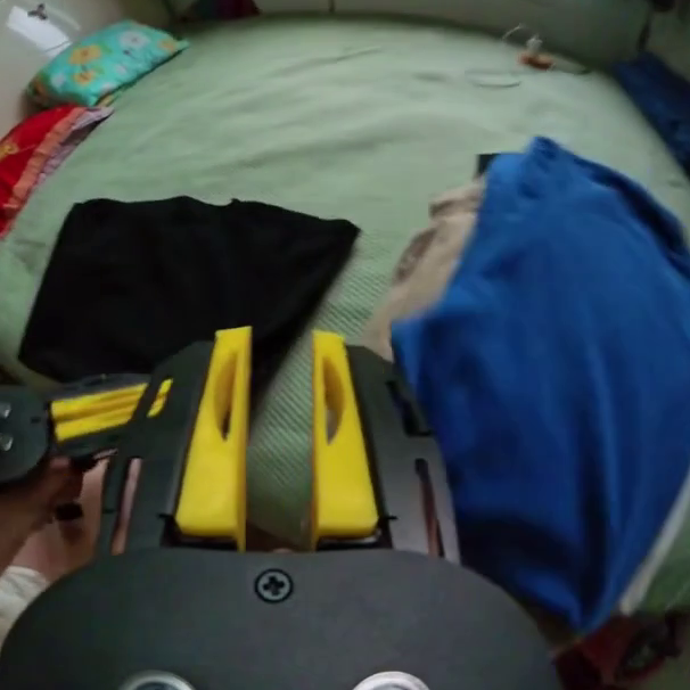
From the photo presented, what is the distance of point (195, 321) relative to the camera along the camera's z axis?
15.51 inches

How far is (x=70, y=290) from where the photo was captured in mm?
413

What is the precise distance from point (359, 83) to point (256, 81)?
0.926ft

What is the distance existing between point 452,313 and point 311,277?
0.265 m

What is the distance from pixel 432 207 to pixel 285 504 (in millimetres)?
376

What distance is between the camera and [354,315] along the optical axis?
392mm

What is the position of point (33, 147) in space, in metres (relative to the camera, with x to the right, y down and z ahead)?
(-0.907, -0.617, 0.533)

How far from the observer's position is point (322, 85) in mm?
646

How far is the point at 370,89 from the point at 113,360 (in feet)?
2.654

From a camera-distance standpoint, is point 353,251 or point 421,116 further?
point 421,116

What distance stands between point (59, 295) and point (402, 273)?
0.571 meters

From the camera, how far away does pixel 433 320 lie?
182 millimetres

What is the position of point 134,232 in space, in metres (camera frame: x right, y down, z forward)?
(-0.357, -0.199, 0.449)

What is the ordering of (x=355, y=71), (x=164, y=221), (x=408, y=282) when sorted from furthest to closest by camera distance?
(x=355, y=71) → (x=164, y=221) → (x=408, y=282)

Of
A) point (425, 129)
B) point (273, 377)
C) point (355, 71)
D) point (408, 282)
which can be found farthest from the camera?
point (355, 71)

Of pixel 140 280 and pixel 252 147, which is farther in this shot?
pixel 252 147

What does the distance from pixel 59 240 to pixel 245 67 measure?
0.763m

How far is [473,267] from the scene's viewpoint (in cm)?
20.3

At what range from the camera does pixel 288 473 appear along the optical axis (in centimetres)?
32.3

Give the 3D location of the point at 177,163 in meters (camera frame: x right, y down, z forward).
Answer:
(-0.333, -0.382, 0.531)

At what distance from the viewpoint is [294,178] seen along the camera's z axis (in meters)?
0.497

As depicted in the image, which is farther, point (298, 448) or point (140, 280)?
point (140, 280)

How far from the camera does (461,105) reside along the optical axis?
23.81 inches
